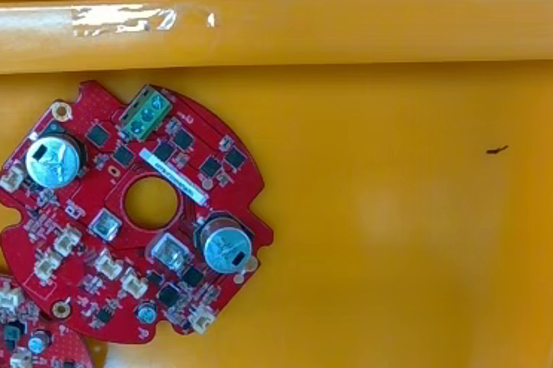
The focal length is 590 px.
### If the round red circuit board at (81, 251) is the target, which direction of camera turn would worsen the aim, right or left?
right

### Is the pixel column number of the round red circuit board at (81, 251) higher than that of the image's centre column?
no

